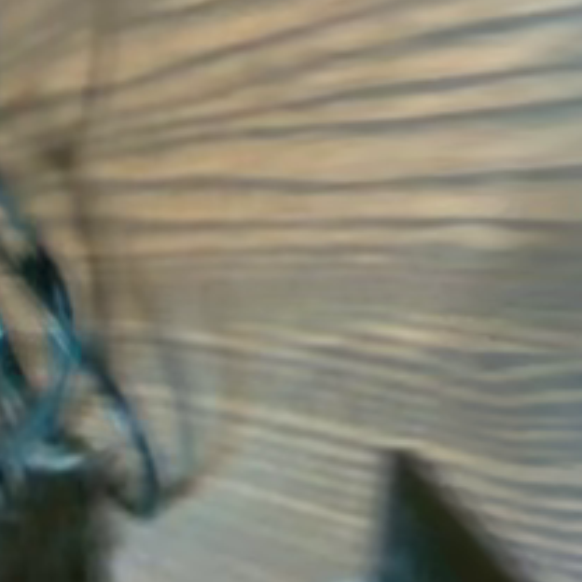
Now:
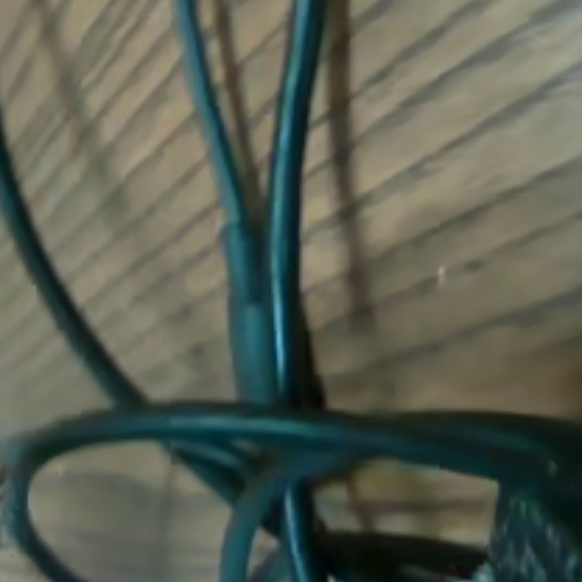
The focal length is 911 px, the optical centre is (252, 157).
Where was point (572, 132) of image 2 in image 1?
out of view
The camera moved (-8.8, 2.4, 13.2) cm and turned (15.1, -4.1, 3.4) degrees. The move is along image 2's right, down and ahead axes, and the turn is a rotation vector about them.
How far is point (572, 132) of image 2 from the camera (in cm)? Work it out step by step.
In image 1: out of view, so can't triangulate
Depth ≈ 10.7 cm
